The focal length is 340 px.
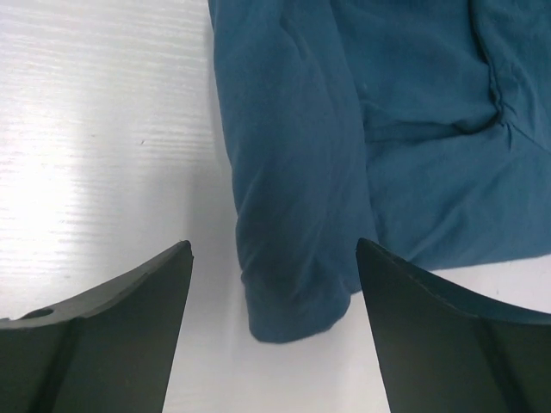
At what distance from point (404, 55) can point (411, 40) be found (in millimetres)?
10

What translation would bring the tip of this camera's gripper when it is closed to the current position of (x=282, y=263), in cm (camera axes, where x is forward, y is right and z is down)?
(1.4, 0.5, 1.1)

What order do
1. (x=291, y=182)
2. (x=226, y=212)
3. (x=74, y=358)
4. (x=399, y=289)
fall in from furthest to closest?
(x=226, y=212) → (x=291, y=182) → (x=399, y=289) → (x=74, y=358)

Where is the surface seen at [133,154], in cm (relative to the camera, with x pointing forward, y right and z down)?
(17.4, -7.6, -2.7)

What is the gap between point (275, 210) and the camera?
15.8 cm

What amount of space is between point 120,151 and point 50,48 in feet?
0.19

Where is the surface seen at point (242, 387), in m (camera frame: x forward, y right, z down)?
(0.208, -0.021, 0.117)

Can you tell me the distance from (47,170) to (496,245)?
0.944ft

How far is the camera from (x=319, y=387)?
0.22 metres

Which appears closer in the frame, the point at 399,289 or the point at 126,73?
the point at 399,289

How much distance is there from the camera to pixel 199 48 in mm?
177

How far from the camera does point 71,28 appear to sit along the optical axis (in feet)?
0.52

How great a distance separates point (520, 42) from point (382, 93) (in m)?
0.11

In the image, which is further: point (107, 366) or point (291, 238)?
point (291, 238)

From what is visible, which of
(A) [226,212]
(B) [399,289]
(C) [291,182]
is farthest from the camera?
(A) [226,212]

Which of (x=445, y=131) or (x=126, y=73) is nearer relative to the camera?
(x=126, y=73)

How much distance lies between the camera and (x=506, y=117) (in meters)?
0.23

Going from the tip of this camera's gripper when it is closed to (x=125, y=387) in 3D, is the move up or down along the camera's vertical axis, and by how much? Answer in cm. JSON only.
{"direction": "down", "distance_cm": 2.9}

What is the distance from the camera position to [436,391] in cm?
7.6

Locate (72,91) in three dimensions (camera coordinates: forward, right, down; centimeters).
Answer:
(16.3, -10.2, -5.7)

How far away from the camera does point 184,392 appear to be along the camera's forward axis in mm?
199

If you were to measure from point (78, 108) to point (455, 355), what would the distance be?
18.6 centimetres

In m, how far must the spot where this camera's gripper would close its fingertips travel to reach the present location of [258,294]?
0.04

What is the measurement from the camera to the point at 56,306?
0.08m

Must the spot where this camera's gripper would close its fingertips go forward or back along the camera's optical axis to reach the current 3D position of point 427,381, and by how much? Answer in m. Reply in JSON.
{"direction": "back", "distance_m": 0.069}

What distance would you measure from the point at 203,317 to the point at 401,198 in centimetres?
14.3

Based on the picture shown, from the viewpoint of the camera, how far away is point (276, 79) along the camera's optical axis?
0.498ft
